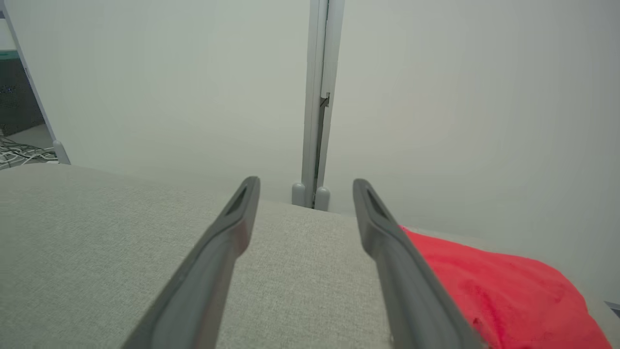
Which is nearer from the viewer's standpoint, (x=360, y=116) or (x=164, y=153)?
(x=360, y=116)

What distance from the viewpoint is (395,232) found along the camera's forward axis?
77mm

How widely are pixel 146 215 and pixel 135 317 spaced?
167 mm

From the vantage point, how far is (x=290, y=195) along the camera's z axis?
70.9 centimetres

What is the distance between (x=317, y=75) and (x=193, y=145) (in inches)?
17.03

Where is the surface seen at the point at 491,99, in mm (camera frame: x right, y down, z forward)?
(373, -148, 468)

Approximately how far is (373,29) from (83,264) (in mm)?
588

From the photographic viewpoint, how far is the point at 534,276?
252 mm

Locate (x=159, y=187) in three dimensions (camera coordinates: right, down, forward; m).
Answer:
(-0.270, 0.028, 0.426)

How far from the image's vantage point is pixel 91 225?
0.310m

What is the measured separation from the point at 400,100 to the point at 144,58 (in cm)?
67.4

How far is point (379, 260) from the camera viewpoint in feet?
0.249

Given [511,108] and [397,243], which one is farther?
[511,108]

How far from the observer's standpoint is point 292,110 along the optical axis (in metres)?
0.589

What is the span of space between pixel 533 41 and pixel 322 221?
0.503 meters

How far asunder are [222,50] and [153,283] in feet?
1.720

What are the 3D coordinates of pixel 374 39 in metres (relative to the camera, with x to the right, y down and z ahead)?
(0.135, -0.270, 0.476)

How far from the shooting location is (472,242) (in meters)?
0.368

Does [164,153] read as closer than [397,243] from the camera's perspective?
No

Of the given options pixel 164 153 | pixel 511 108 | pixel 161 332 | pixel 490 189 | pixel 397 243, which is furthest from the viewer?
pixel 164 153

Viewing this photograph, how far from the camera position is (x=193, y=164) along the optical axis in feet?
2.464

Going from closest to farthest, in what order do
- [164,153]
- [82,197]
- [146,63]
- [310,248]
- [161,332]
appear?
1. [161,332]
2. [310,248]
3. [82,197]
4. [146,63]
5. [164,153]

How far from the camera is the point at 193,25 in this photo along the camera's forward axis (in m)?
0.554
